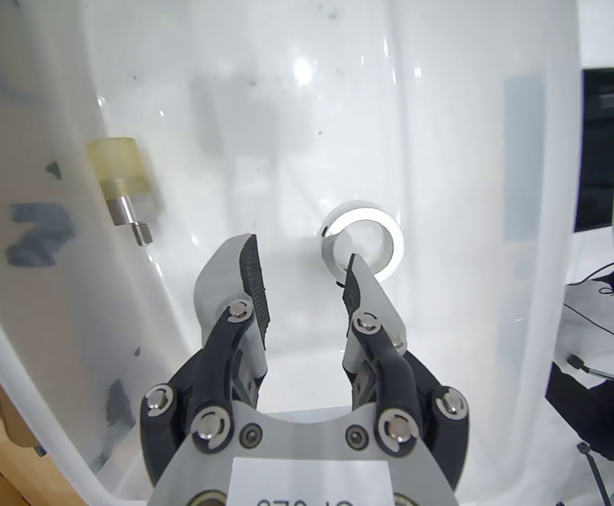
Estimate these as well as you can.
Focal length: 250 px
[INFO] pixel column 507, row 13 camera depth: 13 centimeters
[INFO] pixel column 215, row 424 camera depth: 6 centimeters
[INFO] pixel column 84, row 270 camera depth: 12 centimeters
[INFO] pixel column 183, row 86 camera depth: 14 centimeters
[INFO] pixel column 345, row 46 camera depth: 14 centimeters
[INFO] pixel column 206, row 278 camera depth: 10 centimeters
